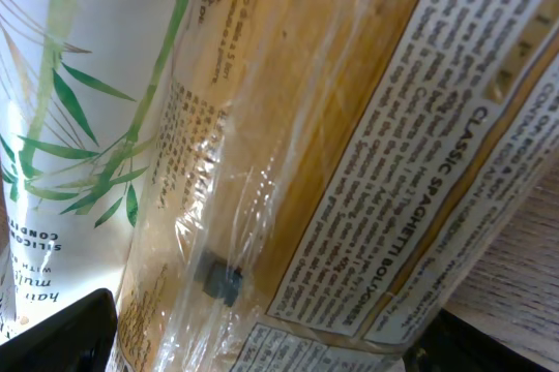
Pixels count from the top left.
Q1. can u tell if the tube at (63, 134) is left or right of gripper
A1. left

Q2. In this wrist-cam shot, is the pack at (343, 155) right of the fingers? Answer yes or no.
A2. yes

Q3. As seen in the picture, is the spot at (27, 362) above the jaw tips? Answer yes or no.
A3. no

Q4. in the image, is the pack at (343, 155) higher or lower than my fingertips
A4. higher

